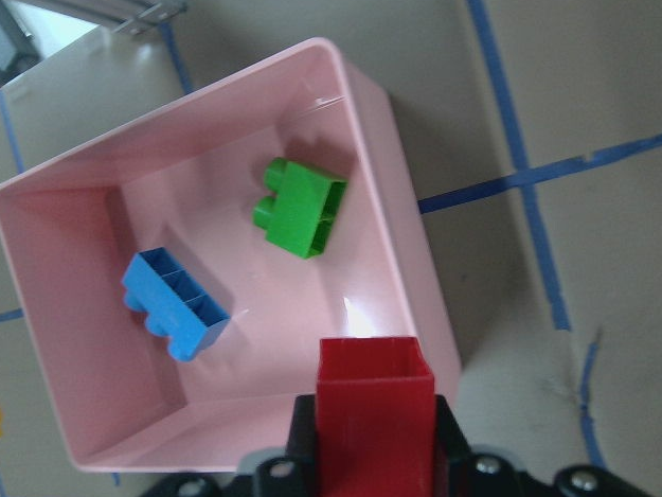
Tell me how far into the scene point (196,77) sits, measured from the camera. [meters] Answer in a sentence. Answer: Point (196,77) sits 0.417 m from the camera.
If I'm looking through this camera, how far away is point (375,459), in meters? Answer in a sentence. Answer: In camera coordinates, point (375,459) has a depth of 0.128 m.
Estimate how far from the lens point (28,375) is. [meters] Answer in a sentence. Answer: The camera is separated from point (28,375) by 0.590 m.
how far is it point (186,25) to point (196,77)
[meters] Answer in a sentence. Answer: distance from point (186,25) to point (196,77) is roughly 0.043 m
